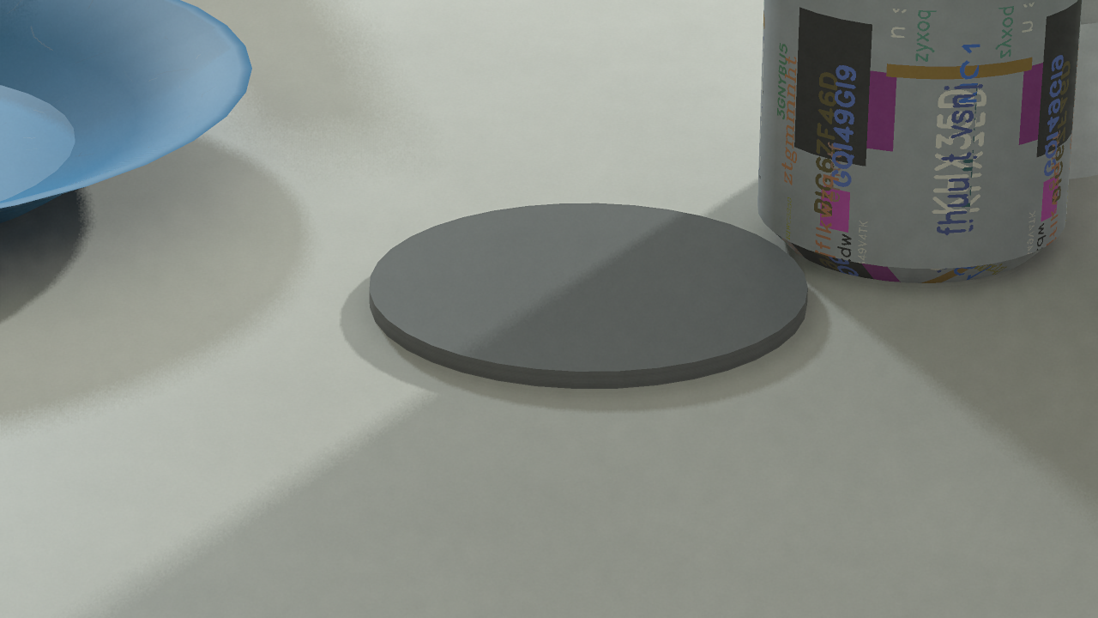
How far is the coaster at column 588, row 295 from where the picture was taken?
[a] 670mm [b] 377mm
a
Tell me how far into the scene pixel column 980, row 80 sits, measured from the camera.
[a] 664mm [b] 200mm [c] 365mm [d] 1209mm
a
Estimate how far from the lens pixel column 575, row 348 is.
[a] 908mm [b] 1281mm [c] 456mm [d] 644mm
d
